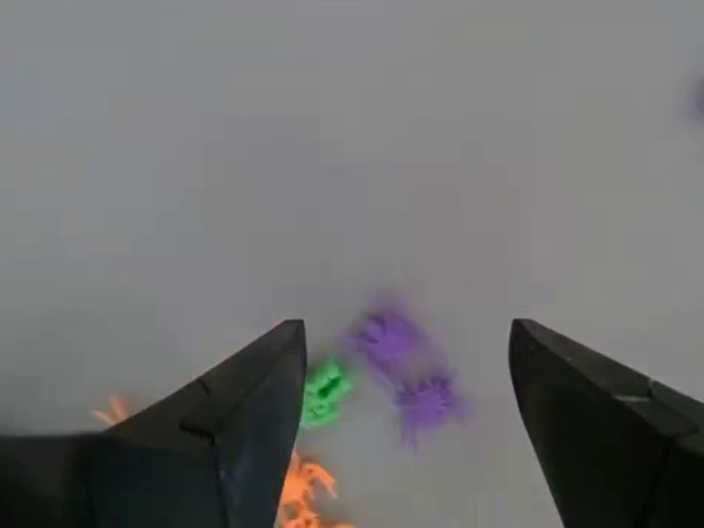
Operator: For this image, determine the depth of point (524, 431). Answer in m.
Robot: 0.169 m
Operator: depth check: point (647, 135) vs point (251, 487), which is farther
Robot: Point (647, 135)
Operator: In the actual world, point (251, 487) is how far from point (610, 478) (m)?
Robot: 0.054 m
